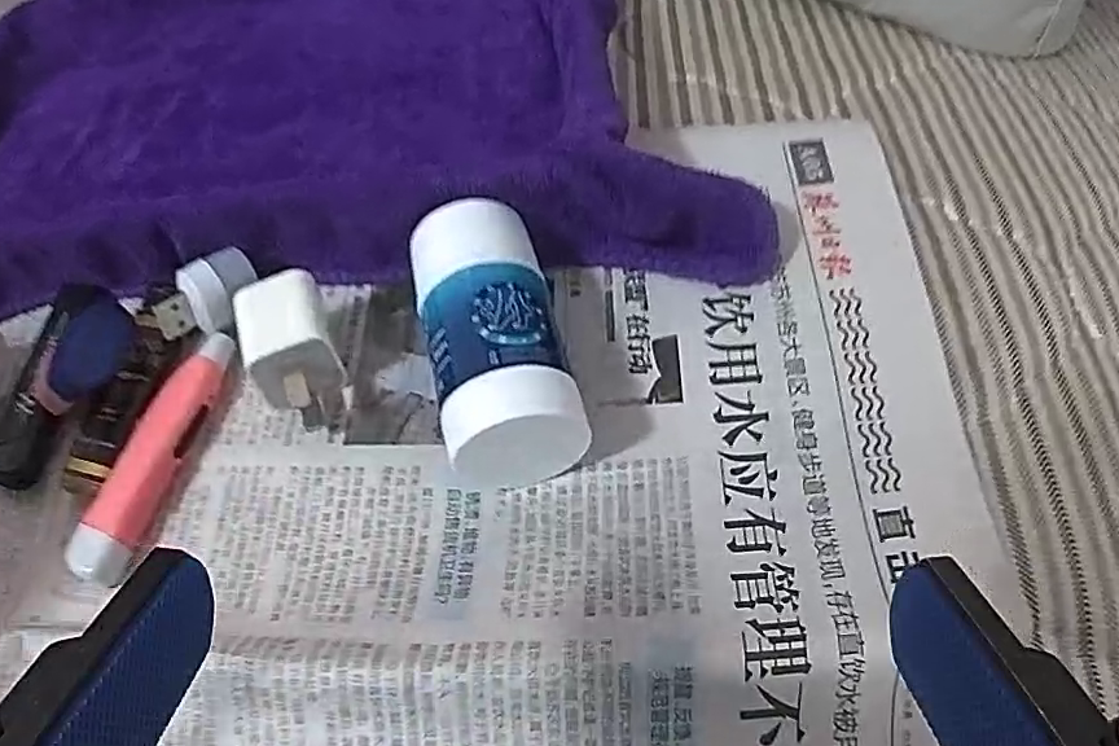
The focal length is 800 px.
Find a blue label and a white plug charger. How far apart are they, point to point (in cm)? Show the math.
Blue label: at (499, 355), depth ≈ 19.2 cm
White plug charger: at (282, 350), depth ≈ 21.1 cm
Difference in the image plane ≈ 6.2 cm
Depth difference = 21.1 - 19.2 = 1.9 cm
Total distance = √(difference in the image plane² + depth difference²) = √(6.2² + 1.9²) = 6.5 cm
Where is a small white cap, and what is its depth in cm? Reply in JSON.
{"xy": [218, 279], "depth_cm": 23.4}
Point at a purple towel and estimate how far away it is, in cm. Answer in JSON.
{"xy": [279, 97], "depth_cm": 31.5}
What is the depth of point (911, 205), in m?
0.254
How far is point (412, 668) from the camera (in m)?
0.169
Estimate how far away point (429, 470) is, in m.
0.212
